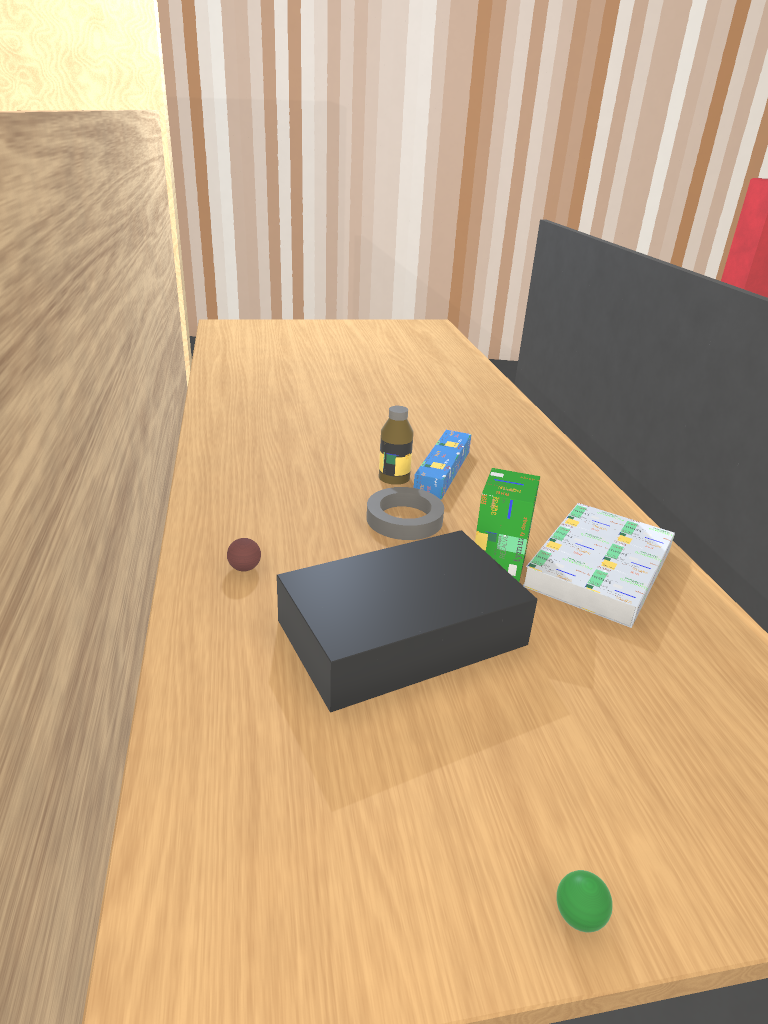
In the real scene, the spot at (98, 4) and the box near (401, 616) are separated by 173.7 cm, point to point.
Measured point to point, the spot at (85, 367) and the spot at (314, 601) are 36.5 cm apart.
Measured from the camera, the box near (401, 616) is 69.4 cm away.
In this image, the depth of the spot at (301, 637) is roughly 70.5 cm.
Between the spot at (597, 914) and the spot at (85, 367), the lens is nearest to the spot at (597, 914).
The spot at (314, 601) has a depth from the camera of 70.8 cm.
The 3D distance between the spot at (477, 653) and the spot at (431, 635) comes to 7.9 cm.
